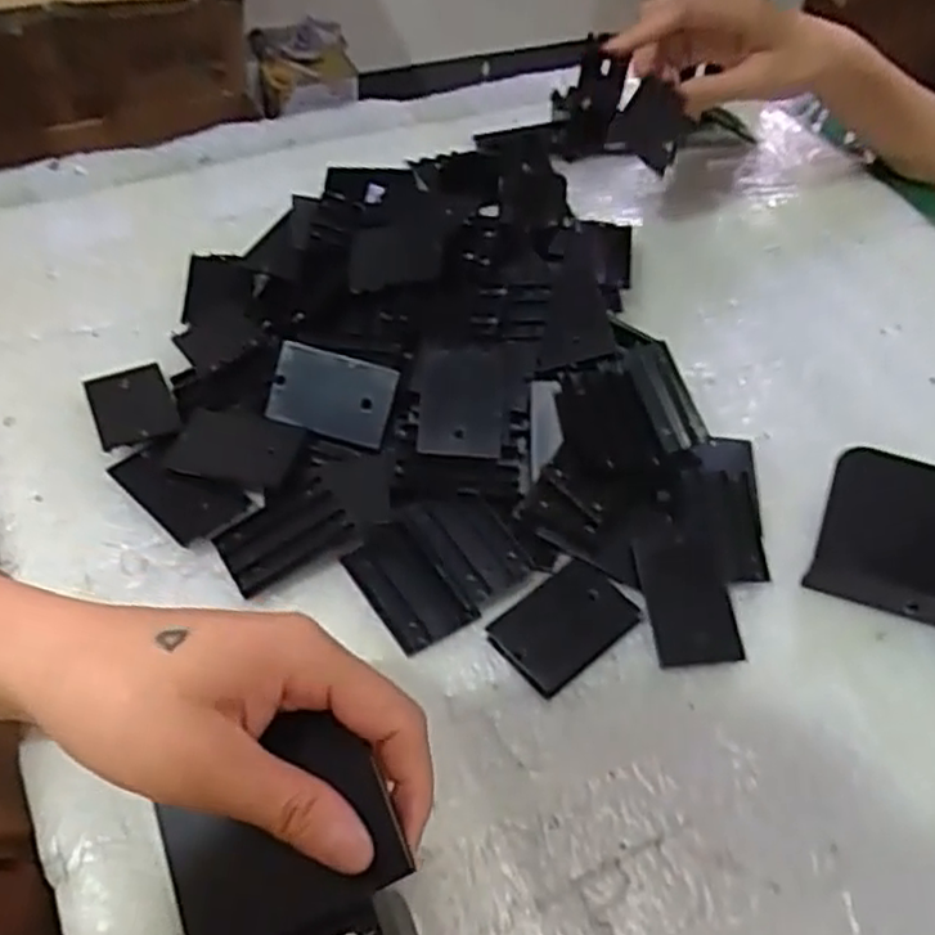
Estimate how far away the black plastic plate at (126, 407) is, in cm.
41.0
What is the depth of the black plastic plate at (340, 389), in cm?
39.9
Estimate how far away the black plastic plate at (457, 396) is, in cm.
39.5
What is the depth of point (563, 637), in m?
0.35
